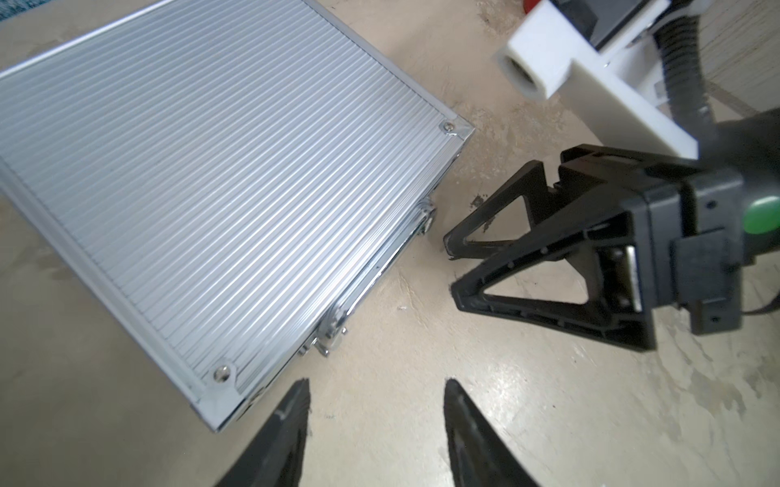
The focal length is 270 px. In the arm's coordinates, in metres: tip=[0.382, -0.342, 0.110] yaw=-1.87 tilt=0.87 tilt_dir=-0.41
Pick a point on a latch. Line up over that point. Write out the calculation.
Latch: at (333, 332)
Where the gripper would land: (361, 376)
Error right in the image ≈ -0.018 m
Error up in the image ≈ 0.022 m
Image right, in the arm's axes = (cos(yaw), sin(yaw)) = (cos(-1.87), sin(-1.87)) = (-0.295, -0.956)
Image up, in the arm's axes = (-sin(yaw), cos(yaw)) = (0.956, -0.295)
Move = error right × image right + error up × image up = -0.018 × (-0.295, -0.956) + 0.022 × (0.956, -0.295) = (0.026, 0.011) m
Target = tip + move = (0.382, -0.342) + (0.026, 0.011) = (0.408, -0.331) m
Distance to move = √(0.026² + 0.011²) = 0.028 m
Lined up before the move (within 0.02 m)? 0.028 ≥ 0.02, so no
